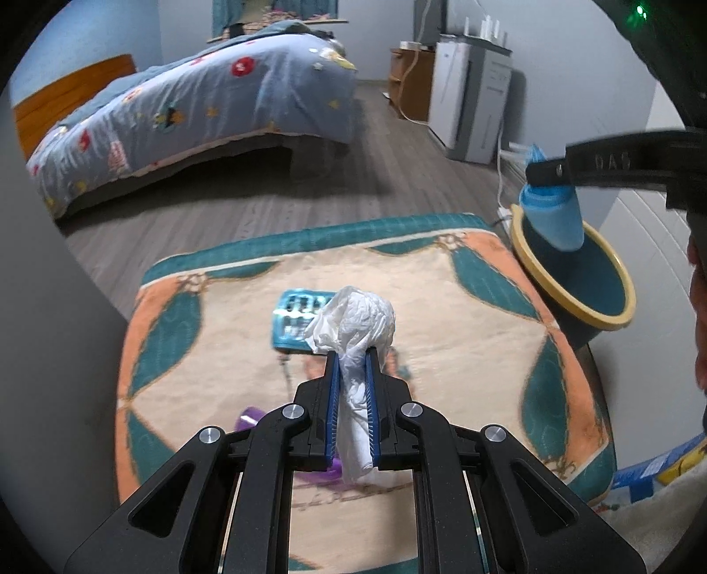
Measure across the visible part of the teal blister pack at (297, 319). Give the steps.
True size ~ 7.1 cm
Opposite edges: (286, 354), (308, 289)
Size in the image = sqrt((308 - 286)**2 + (354 - 289)**2) = 69 px
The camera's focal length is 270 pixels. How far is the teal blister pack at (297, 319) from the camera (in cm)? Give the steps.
Depth = focal length * true size / size in the image = 270 * 7.1 / 69 = 27.8 cm
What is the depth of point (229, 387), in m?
0.222
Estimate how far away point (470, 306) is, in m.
0.276
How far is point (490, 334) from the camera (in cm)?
25.4
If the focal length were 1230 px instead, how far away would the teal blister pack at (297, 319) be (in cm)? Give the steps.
Depth = focal length * true size / size in the image = 1230 * 7.1 / 69 = 126.6 cm
